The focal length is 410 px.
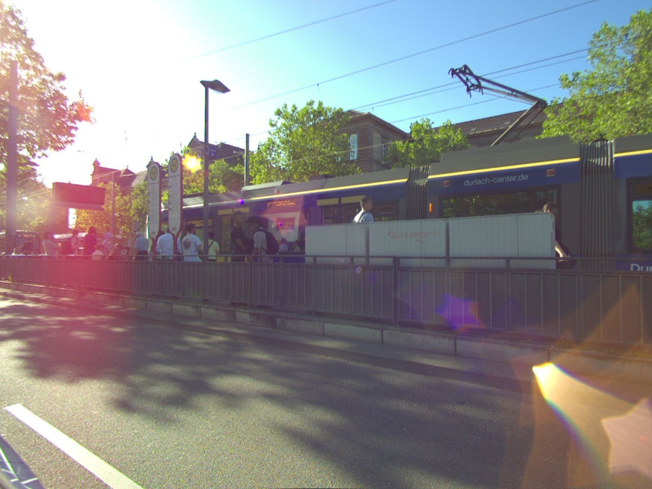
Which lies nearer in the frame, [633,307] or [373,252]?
[633,307]

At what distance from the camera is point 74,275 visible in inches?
454

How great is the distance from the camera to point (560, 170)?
7.71m

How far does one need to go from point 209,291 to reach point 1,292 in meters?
11.0

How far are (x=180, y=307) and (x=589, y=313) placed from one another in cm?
689

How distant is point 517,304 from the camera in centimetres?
461

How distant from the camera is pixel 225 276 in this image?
298 inches

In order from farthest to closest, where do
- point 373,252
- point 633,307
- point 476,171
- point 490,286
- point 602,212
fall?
1. point 476,171
2. point 602,212
3. point 373,252
4. point 490,286
5. point 633,307

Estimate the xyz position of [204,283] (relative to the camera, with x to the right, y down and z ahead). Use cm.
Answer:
(-239, 74, 797)

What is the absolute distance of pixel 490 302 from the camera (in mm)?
4800

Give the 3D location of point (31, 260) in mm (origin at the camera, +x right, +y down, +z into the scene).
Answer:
(-10705, 558, 14563)

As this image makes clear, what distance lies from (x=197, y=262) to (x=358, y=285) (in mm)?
4921

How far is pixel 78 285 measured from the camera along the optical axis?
11.4 metres

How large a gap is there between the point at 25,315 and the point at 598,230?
12.3 metres

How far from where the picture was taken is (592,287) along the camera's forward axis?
167 inches

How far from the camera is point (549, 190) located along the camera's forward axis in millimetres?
7739

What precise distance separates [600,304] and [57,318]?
33.0 ft

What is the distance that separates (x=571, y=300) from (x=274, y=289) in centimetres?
427

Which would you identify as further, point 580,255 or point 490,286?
point 490,286

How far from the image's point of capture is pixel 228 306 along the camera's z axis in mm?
7731

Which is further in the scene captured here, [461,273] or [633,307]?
[461,273]

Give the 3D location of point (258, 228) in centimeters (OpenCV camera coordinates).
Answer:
(-119, -27, 716)

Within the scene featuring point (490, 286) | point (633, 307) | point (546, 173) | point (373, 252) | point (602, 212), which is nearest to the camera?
point (633, 307)
